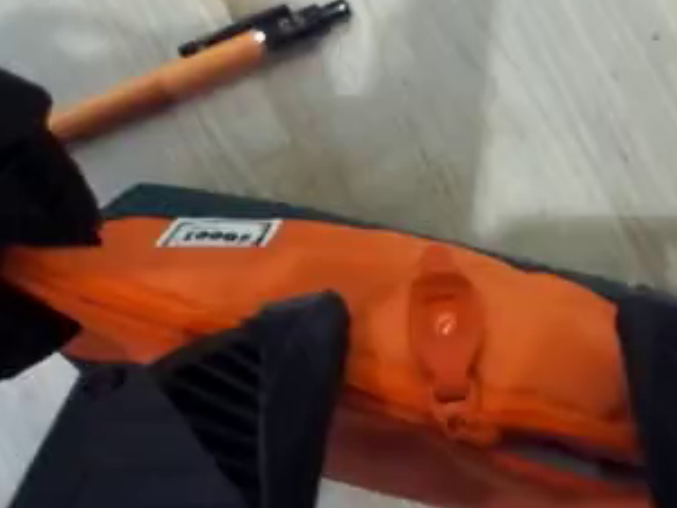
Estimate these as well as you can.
Operator: Say whether the point at 579,405 is located less than 36 cm from the camera that shot this.
[A] No
[B] Yes
Robot: [B]
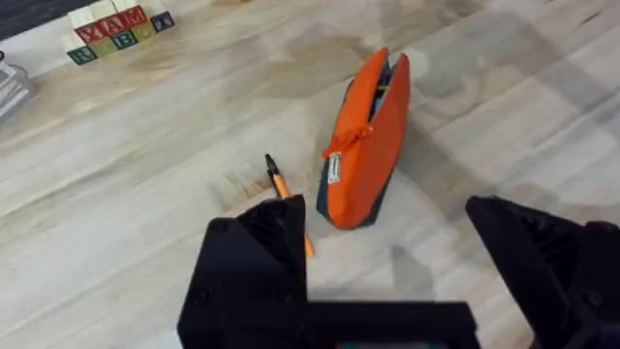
Operator: Say whether the point at 377,260 is located less than 90 cm from the camera that shot this.
[A] Yes
[B] No
Robot: [A]
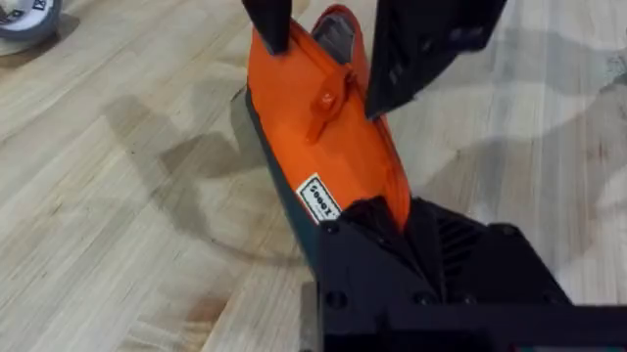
Operator: Say whether the point at 118,185 is located less than 60 cm from the camera that shot this.
[A] Yes
[B] No
Robot: [A]
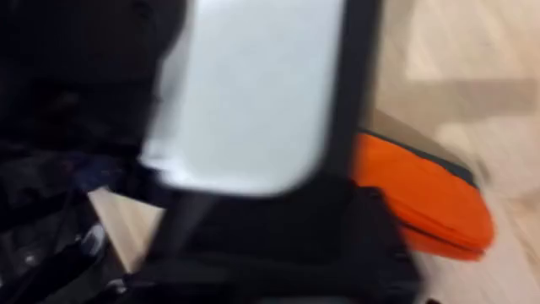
Operator: Say whether the point at 415,95 is located less than 50 cm from the camera that shot this.
[A] Yes
[B] No
Robot: [A]
